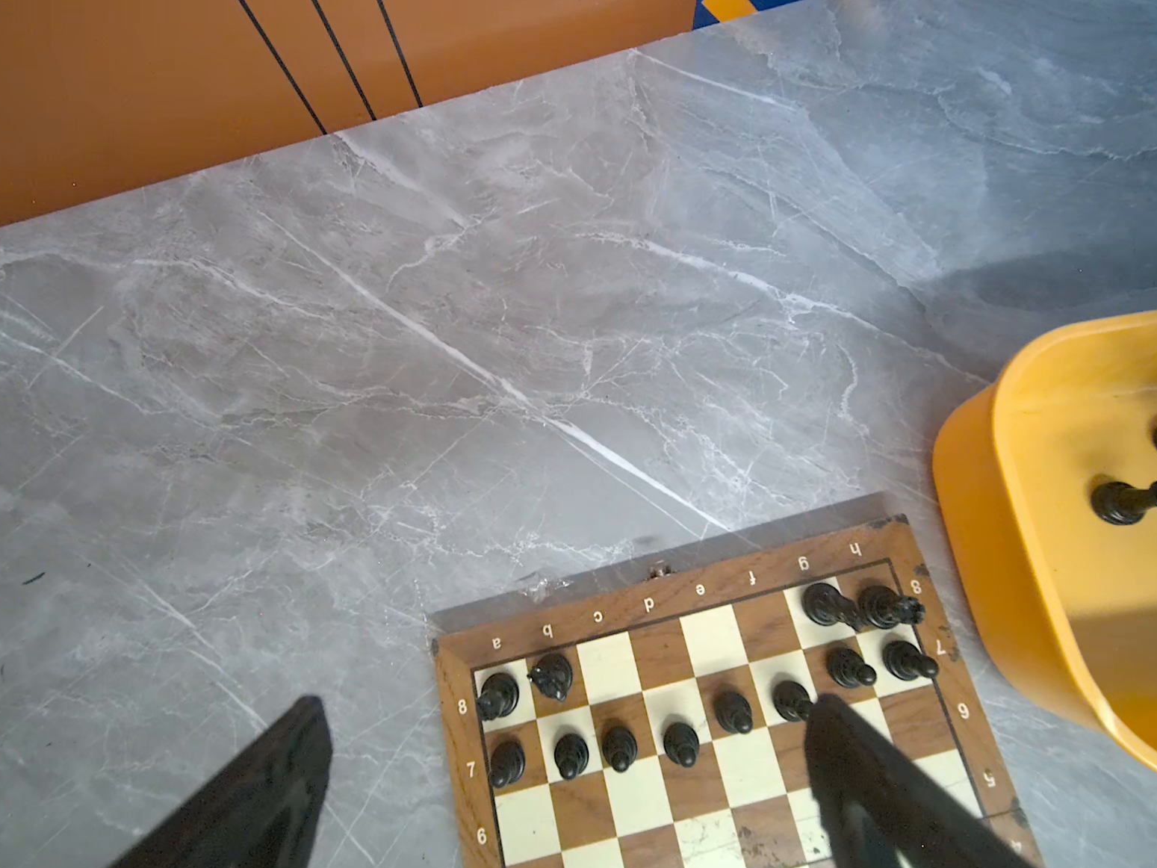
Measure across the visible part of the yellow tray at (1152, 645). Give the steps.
Physical size ≈ 15.3 cm
Edge pixels: (1118, 317), (1118, 742)
Size in the image = 742 − 317 = 425 px
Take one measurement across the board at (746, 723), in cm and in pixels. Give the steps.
Physical size ≈ 24.0 cm
Edge pixels: (448, 769), (974, 689)
Size in the image = √((974 − 448)² + (769 − 689)²) = 532 px
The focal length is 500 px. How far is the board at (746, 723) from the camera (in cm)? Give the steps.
Depth = focal length × physical size / size in the image = 500 × 24.0 / 532 = 22.6 cm
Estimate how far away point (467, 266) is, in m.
0.315
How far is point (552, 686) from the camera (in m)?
0.213
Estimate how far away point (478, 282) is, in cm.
31.2
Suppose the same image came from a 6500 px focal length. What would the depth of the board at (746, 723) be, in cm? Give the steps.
Depth = focal length × physical size / size in the image = 6500 × 24.0 / 532 = 293.2 cm
